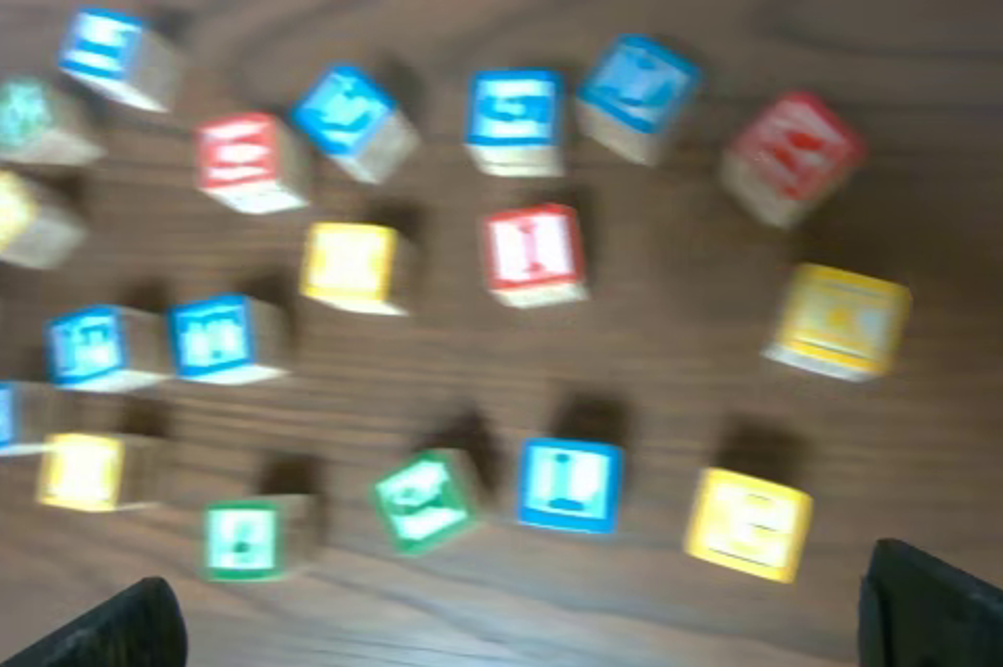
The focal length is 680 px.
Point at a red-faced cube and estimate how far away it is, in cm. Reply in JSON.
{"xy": [534, 242], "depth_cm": 24.7}
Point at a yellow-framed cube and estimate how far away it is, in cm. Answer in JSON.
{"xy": [353, 278], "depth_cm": 26.2}
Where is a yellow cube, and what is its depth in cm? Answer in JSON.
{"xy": [751, 513], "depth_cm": 22.1}
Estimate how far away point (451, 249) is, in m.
0.286
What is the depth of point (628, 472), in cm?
26.1
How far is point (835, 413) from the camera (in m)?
0.247
